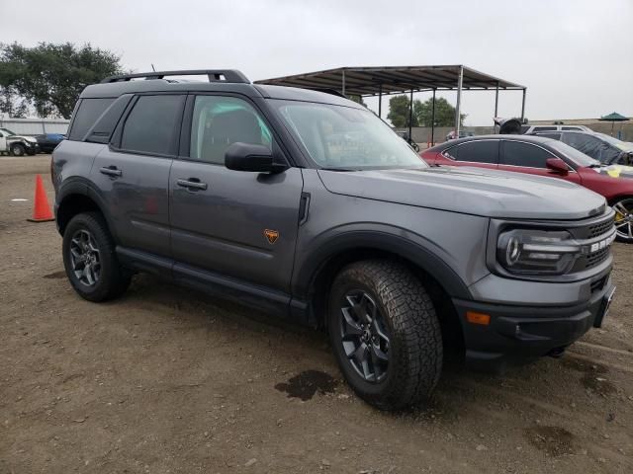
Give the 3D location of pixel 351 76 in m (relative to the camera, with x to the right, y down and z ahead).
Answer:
(1.39, -6.37, 19.52)

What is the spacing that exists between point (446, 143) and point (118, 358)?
19.8ft

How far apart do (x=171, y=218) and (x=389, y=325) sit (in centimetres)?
184

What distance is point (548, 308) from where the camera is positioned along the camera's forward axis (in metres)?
2.24

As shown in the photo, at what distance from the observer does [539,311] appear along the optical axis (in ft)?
7.32

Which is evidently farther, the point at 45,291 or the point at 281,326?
the point at 45,291

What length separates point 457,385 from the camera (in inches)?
120

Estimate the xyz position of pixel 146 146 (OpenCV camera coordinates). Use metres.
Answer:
(-1.31, -0.70, 3.81)

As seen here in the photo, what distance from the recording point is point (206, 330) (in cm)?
381

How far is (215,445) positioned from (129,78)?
11.1 ft

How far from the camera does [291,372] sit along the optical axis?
10.4 feet

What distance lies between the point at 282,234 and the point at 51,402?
5.33ft

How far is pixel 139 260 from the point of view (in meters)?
3.87

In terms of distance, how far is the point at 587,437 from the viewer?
2529 millimetres

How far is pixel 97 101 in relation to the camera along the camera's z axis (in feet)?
14.3

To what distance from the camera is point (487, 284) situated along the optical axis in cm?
227

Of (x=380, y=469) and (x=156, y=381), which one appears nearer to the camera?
(x=380, y=469)

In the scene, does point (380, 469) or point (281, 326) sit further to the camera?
point (281, 326)

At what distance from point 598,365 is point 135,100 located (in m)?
3.95

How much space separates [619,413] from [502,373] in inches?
34.2

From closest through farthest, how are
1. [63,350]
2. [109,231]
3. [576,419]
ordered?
[576,419], [63,350], [109,231]

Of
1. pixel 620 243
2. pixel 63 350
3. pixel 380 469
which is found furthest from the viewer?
pixel 620 243

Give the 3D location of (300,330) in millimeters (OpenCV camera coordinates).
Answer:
(-127, 730, 3848)
